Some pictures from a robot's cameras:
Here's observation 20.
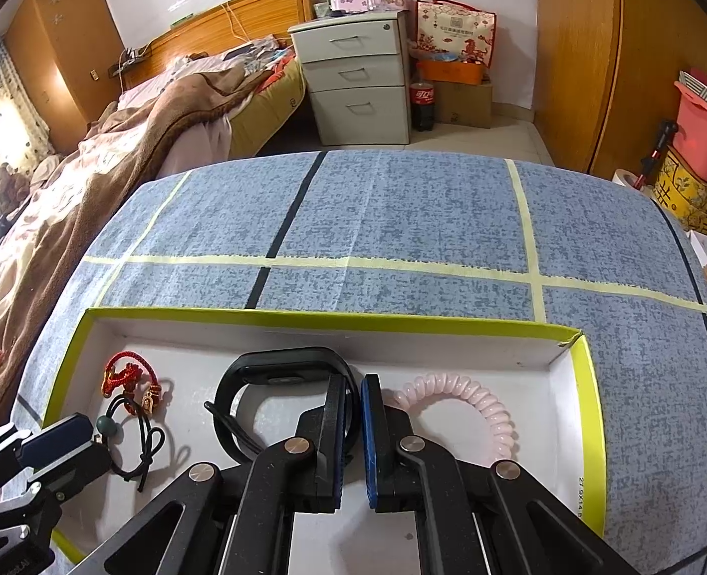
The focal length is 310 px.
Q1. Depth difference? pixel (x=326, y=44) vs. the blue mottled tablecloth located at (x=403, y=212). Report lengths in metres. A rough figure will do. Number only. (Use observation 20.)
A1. 0.66

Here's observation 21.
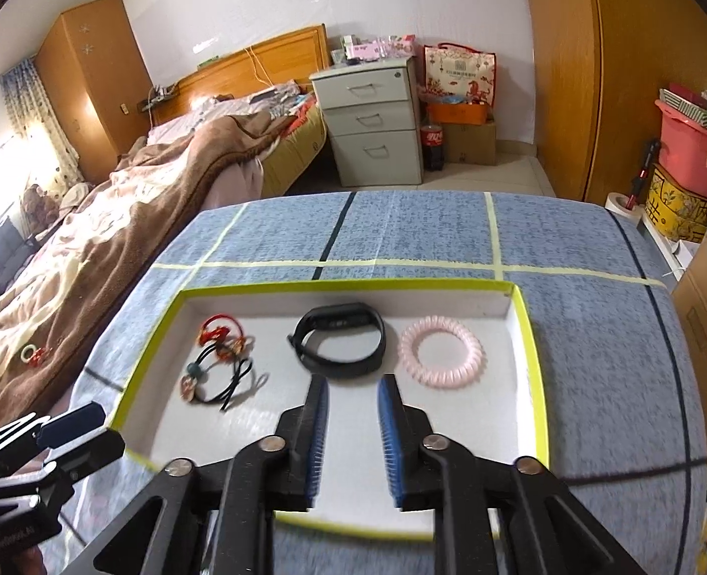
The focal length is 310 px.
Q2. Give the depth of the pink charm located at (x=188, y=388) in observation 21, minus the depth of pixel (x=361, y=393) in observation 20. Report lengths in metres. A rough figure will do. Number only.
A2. 0.09

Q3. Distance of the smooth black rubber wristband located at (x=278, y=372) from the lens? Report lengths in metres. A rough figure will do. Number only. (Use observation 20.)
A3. 0.12

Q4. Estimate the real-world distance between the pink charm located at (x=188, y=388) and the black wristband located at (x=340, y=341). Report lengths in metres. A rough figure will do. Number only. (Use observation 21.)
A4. 0.12

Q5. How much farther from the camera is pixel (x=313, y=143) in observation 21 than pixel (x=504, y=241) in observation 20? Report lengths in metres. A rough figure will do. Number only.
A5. 1.00

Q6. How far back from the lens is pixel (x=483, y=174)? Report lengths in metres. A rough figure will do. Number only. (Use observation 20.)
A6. 0.20

